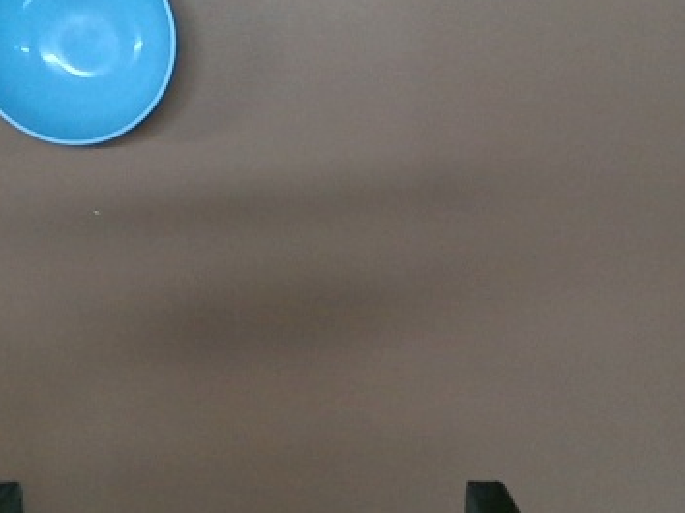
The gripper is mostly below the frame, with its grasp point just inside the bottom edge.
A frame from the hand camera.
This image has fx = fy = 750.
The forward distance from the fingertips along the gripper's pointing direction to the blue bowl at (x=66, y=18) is 358 mm.
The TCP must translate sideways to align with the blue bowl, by 145 mm left.
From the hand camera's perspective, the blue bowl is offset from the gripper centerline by 165 mm up.
